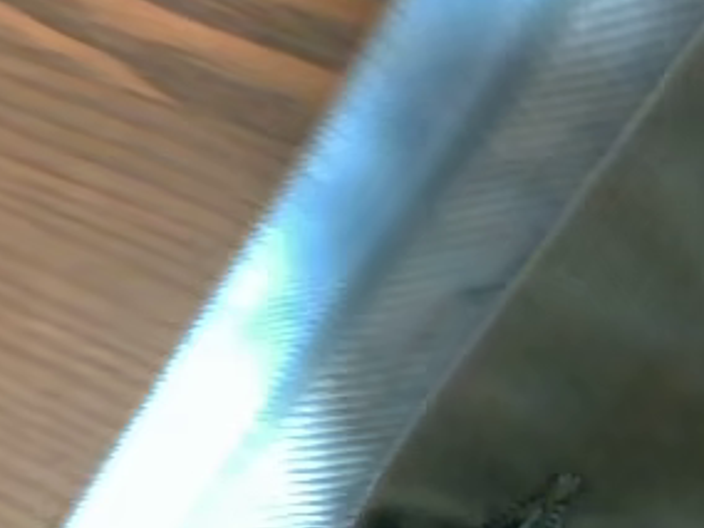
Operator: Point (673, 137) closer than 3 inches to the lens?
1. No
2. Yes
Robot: 1. No
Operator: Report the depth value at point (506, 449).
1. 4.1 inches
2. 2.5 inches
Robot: 1. 4.1 inches
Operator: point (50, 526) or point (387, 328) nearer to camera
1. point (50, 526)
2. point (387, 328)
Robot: 2. point (387, 328)
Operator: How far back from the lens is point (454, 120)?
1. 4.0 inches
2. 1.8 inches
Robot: 1. 4.0 inches
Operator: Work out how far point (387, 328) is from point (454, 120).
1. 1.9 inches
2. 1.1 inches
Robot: 2. 1.1 inches
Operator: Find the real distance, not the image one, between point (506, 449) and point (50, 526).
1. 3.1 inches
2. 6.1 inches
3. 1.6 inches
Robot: 1. 3.1 inches
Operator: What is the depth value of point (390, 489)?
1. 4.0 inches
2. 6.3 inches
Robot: 1. 4.0 inches
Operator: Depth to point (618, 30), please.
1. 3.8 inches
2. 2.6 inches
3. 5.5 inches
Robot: 1. 3.8 inches
